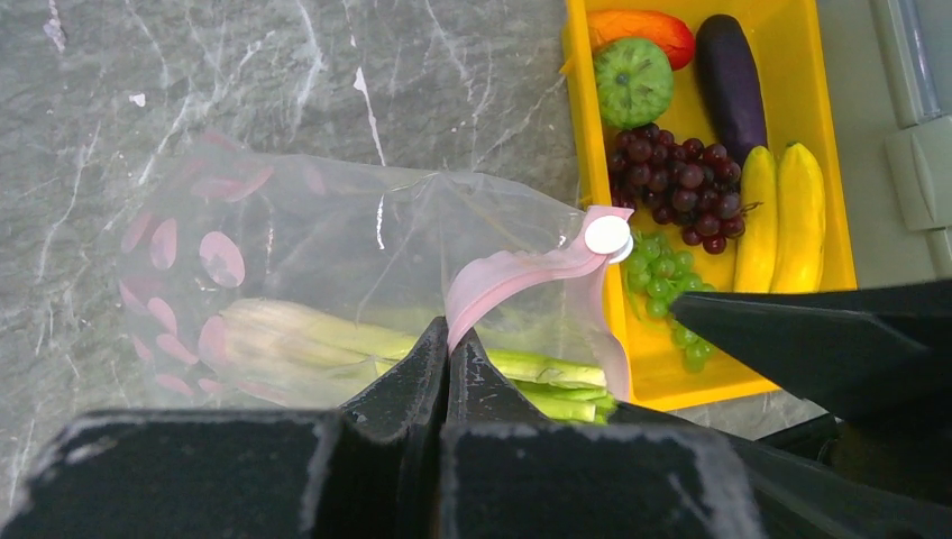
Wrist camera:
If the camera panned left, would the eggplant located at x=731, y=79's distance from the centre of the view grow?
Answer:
yes
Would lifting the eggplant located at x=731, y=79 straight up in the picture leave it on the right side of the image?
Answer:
yes
